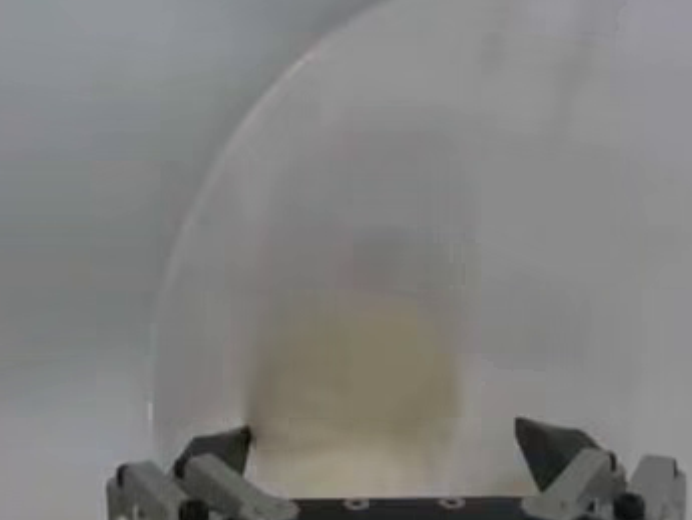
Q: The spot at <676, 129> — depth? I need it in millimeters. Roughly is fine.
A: 262 mm
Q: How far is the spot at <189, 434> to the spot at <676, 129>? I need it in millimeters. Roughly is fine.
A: 220 mm
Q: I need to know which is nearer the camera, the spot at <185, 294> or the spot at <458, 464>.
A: the spot at <185, 294>
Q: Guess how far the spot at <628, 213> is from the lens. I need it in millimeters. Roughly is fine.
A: 266 mm
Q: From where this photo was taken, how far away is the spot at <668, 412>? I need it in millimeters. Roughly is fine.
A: 274 mm
